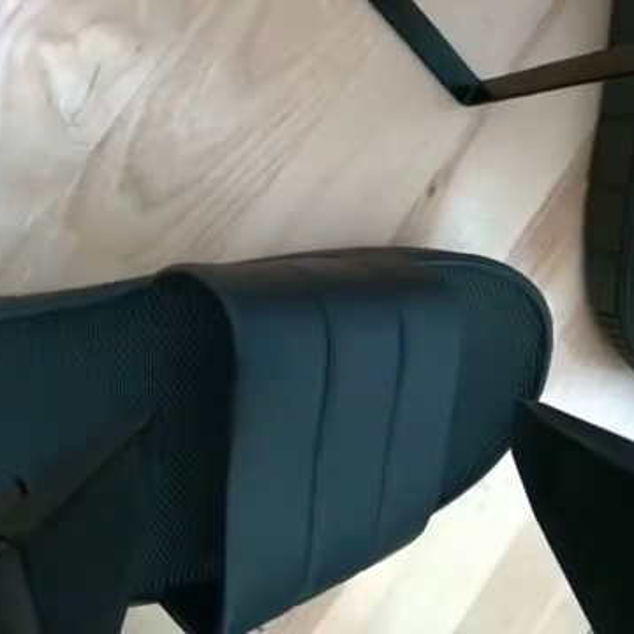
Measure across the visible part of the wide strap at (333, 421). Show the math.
True size ≈ 9.6 cm
Endpoints: (314, 257), (352, 574)
Size in pixels = √((352 - 314)² + (574 - 257)²) = 319 px
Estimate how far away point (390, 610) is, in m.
0.254
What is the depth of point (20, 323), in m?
0.146
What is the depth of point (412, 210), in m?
0.214
